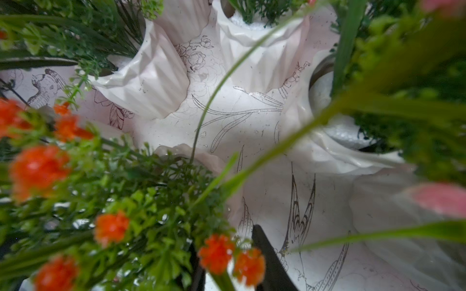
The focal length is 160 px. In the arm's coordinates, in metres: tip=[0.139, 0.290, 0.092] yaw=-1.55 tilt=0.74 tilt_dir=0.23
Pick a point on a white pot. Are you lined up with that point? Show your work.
White pot: at (269, 66)
Where the gripper would land if lowered vertically: (244, 214)
Gap right in the picture ≈ 0.032 m
Gap up in the picture ≈ 0.129 m
Picture right, in the arm's axes = (cos(yaw), sin(yaw)) = (cos(-1.55), sin(-1.55)) = (0.021, -1.000)
Picture up, in the arm's axes = (-sin(yaw), cos(yaw)) = (1.000, 0.021)
Move = gap right * picture right + gap up * picture up = 0.032 * (0.021, -1.000) + 0.129 * (1.000, 0.021) = (0.130, -0.029) m
Target = tip + move = (0.139, 0.290) + (0.130, -0.029) = (0.269, 0.261) m
Distance to move = sqrt(0.130^2 + (-0.029)^2) = 0.133 m
Lined up (within 0.02 m)? 0.133 >= 0.02, so no
